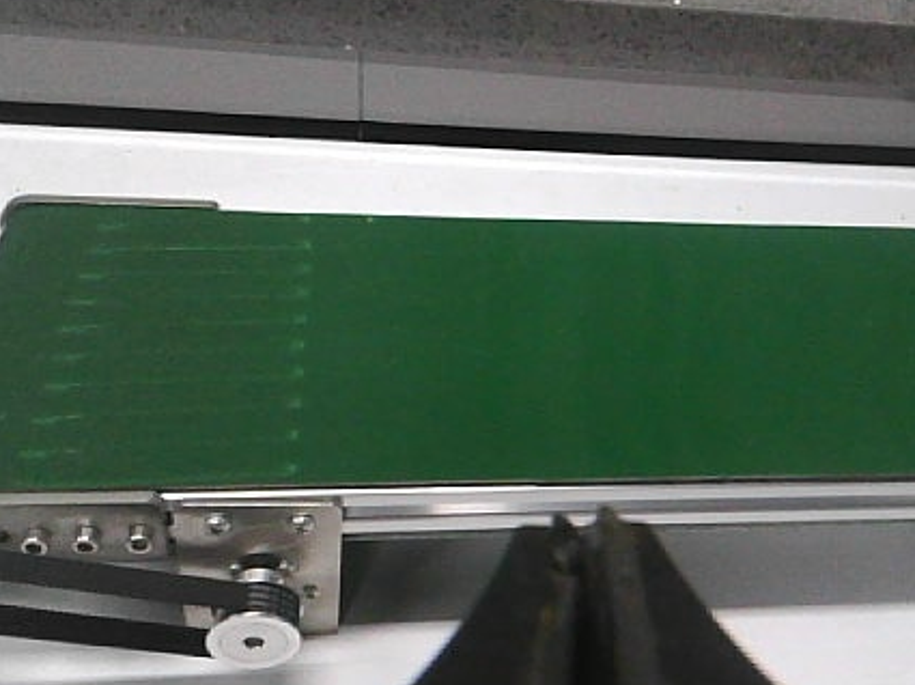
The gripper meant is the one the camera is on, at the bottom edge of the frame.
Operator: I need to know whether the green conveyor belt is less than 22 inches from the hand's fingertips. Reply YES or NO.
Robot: YES.
